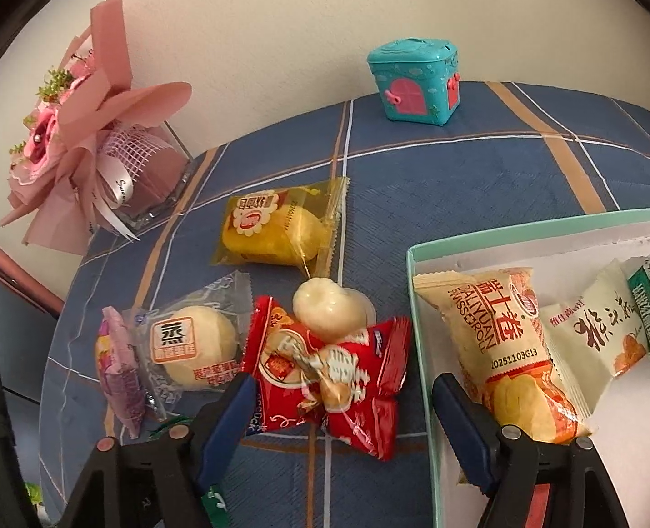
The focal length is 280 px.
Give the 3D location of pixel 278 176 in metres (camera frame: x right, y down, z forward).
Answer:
(-0.046, -0.087, 0.265)

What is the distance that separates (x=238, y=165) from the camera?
323mm

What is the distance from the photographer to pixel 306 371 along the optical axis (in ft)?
0.34

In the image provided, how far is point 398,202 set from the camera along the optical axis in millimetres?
190

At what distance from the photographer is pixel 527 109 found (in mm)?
214

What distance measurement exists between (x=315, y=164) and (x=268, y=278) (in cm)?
12.3

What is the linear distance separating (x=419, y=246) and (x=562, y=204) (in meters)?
0.13

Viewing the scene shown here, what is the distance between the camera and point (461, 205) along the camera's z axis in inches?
6.70

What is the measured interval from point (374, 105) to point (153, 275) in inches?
12.52

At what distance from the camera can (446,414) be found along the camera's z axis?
76 mm

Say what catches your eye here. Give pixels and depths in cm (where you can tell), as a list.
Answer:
- tray (421, 343)
- red packet (328, 375): 9.9 cm

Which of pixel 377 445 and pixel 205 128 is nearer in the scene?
pixel 377 445

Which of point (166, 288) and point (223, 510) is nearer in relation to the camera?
point (223, 510)

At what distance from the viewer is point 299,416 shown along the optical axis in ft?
0.34

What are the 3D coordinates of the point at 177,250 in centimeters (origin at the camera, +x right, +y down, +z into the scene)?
(-15.5, -1.8, 26.6)

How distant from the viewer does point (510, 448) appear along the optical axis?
0.05m

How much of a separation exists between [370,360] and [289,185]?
0.18m

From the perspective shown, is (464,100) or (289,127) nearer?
(464,100)
